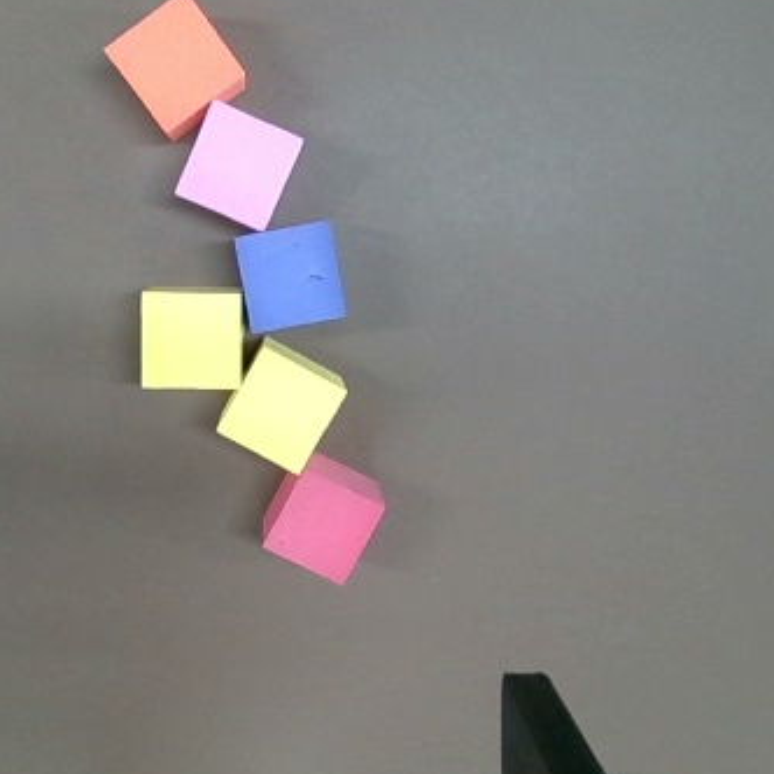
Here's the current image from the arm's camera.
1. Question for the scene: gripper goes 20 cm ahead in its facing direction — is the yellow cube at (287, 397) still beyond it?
Yes.
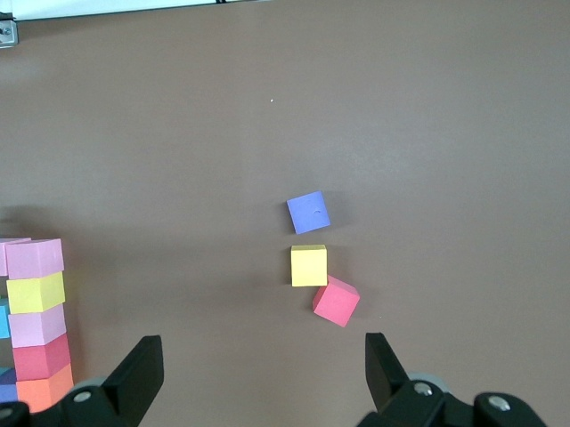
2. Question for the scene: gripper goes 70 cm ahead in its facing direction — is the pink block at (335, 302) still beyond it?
No.
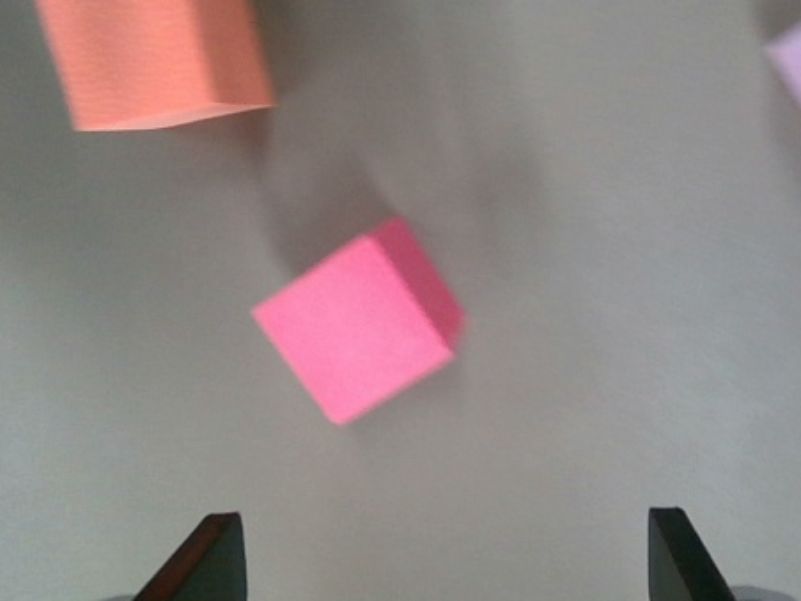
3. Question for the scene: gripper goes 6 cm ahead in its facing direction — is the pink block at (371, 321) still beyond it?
Yes.
